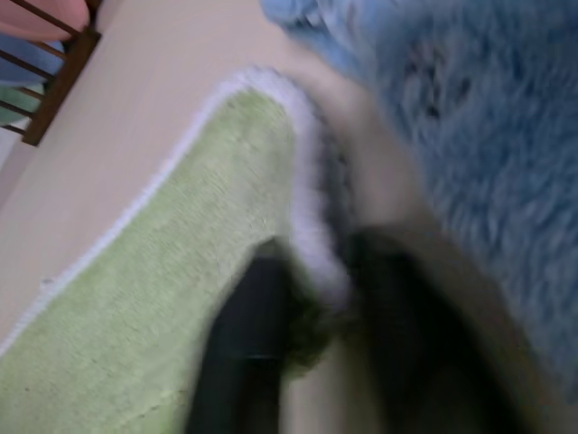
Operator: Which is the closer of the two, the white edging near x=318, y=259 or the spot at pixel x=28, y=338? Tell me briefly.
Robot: The white edging near x=318, y=259, by the look of it.
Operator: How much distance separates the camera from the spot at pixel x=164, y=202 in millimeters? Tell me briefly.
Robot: About 151 mm.
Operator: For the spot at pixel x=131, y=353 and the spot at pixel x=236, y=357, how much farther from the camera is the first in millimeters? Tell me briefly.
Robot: Roughly 79 mm farther from the camera.
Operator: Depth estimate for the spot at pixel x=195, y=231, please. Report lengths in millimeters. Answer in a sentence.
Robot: The spot at pixel x=195, y=231 sits about 134 mm away.
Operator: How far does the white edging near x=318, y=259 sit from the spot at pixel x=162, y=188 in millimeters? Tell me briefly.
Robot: Straight line: 101 mm.
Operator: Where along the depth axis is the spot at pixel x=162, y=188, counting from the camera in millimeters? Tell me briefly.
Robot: Maybe 154 mm.
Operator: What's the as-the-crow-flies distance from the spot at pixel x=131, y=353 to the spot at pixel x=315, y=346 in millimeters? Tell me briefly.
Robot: Straight line: 96 mm.
